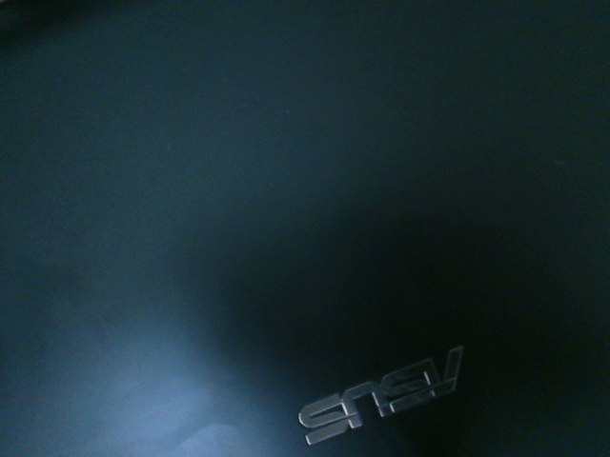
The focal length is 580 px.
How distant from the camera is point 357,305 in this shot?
20.6 cm

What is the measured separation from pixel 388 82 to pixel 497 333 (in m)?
0.097

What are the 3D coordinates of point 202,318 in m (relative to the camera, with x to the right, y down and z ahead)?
(-0.037, 0.034, 0.205)

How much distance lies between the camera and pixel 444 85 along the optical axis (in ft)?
0.667

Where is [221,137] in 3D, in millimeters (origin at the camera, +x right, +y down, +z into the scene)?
(-30, -30, 203)

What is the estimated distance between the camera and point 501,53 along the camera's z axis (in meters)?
0.203

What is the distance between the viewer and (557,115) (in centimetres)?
20.5

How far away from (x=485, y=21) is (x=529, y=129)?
4.1 centimetres

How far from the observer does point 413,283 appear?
206 mm

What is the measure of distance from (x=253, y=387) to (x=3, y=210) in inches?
4.21

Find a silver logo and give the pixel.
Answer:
[381,396]

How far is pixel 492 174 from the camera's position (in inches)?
8.11

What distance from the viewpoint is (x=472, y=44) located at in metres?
0.202

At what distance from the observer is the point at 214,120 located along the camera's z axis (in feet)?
0.665

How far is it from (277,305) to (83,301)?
68mm
